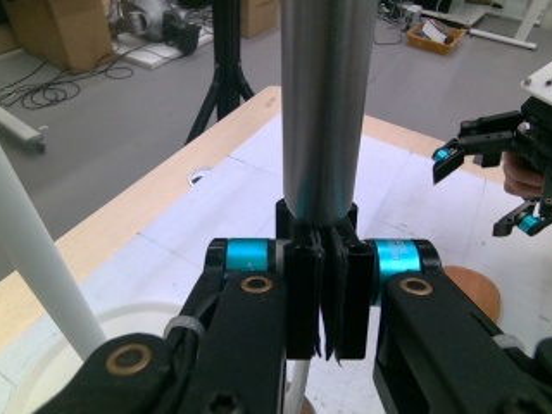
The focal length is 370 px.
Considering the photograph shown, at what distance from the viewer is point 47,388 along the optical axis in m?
0.330

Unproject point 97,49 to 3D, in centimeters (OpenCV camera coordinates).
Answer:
(-100.7, -89.2, 208.9)

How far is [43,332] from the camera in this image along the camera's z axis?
37.8 cm

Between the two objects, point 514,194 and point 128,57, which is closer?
point 514,194

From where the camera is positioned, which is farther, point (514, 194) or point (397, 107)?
point (397, 107)

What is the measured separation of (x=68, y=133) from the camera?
1.667 meters

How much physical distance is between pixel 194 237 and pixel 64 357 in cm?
19.4

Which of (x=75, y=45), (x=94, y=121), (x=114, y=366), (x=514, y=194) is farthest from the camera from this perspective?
(x=75, y=45)

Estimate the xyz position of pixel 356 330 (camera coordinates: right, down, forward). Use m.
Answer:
(0.018, 0.028, 0.083)

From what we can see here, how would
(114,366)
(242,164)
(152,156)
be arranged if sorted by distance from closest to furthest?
1. (114,366)
2. (242,164)
3. (152,156)

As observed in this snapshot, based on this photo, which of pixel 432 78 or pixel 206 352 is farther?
pixel 432 78

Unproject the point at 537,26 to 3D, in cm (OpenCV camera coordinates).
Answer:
(234.1, -161.5, 330.9)

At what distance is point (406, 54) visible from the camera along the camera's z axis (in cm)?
259.4

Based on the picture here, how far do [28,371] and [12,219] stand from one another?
266 mm

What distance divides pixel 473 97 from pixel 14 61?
8.810 ft

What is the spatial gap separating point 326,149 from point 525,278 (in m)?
0.507

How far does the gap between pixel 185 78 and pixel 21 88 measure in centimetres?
83.2

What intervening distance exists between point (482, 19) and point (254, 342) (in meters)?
4.089

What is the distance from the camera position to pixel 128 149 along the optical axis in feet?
5.332

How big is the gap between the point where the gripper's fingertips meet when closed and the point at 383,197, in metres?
0.478

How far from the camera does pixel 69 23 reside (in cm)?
189.5

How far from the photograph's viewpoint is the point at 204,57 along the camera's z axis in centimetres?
232.0

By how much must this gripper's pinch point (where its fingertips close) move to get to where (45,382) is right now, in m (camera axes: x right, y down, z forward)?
(-0.218, 0.152, 0.222)

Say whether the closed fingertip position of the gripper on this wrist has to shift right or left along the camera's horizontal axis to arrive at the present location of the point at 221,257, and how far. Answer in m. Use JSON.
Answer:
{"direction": "left", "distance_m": 0.023}

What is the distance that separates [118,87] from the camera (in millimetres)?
1982

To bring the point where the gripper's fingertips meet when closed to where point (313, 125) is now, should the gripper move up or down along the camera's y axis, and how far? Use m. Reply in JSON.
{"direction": "up", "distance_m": 0.024}

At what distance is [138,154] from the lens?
5.271 ft
